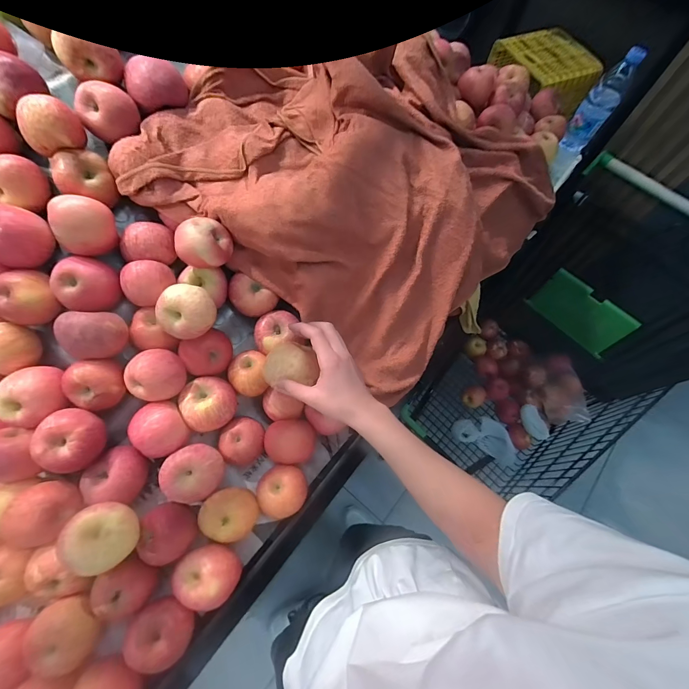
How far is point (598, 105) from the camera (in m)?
0.708
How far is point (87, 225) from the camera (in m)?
0.429
